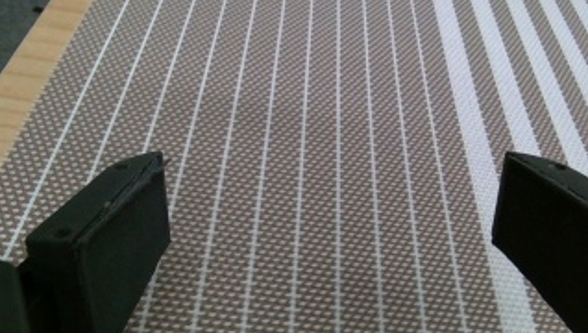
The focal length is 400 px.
In the comparison between point 389,45 and point 350,204, the closer to the camera is point 350,204.
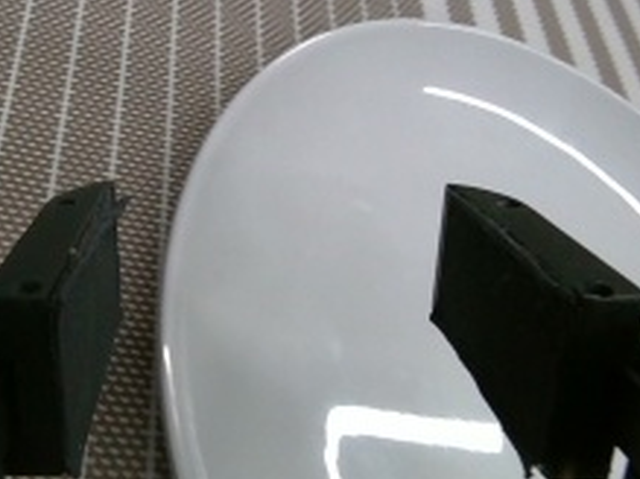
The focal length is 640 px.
In the comparison between point 343,331 and point 407,33, the closer to the camera is point 343,331.
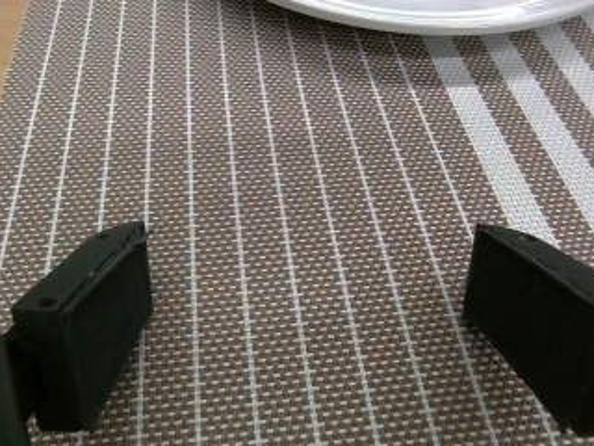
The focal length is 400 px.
In the comparison between point 205,380 and point 34,75, the closer to the camera is point 205,380.
